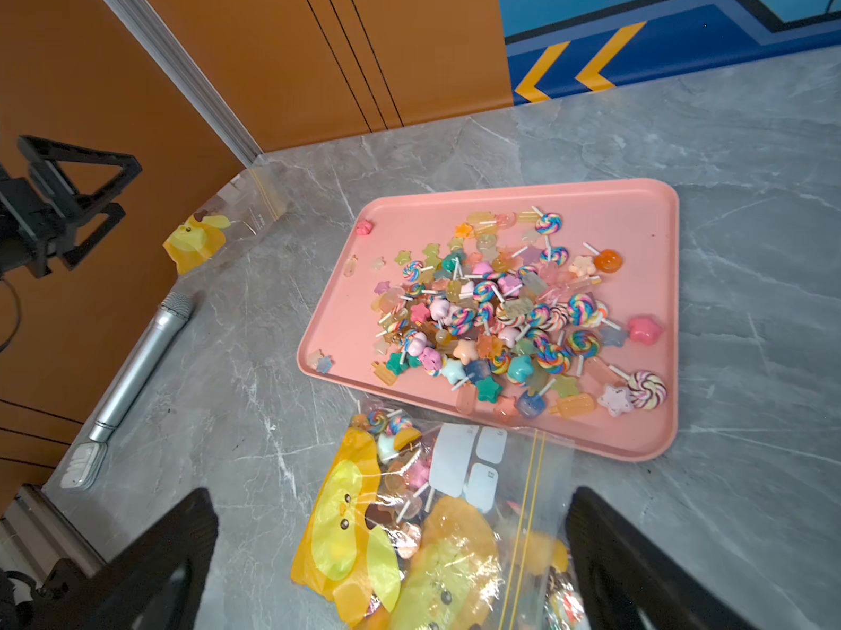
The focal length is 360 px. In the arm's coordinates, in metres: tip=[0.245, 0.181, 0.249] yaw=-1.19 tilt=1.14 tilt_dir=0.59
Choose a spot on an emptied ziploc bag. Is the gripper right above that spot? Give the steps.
Emptied ziploc bag: at (431, 547)
Spot straight below the gripper: (516, 554)
Offset right in the picture ≈ -0.061 m
Offset up in the picture ≈ 0.005 m
Picture right, in the arm's axes = (cos(yaw), sin(yaw)) = (cos(-1.19), sin(-1.19)) = (0.372, -0.928)
Picture up, in the arm's axes = (-sin(yaw), cos(yaw)) = (0.928, 0.372)
Move = offset right × picture right + offset up × picture up = -0.061 × (0.372, -0.928) + 0.005 × (0.928, 0.372) = (-0.018, 0.058) m
New position = tip + move = (0.245, 0.181) + (-0.018, 0.058) = (0.227, 0.239) m
Length of the move = √((-0.018)² + 0.058²) = 0.061 m
Lined up (within 0.02 m)? 0.061 ≥ 0.02, so no
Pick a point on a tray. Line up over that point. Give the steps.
Tray: at (622, 215)
Spot straight below the gripper: (516, 554)
Offset right in the picture ≈ 0.158 m
Offset up in the picture ≈ 0.275 m
Picture right, in the arm's axes = (cos(yaw), sin(yaw)) = (cos(-1.19), sin(-1.19)) = (0.372, -0.928)
Picture up, in the arm's axes = (-sin(yaw), cos(yaw)) = (0.928, 0.372)
Move = offset right × picture right + offset up × picture up = 0.158 × (0.372, -0.928) + 0.275 × (0.928, 0.372) = (0.314, -0.044) m
New position = tip + move = (0.245, 0.181) + (0.314, -0.044) = (0.559, 0.137) m
Length of the move = √(0.314² + (-0.044)²) = 0.317 m
Lined up already (within 0.02 m)? 0.317 ≥ 0.02, so no
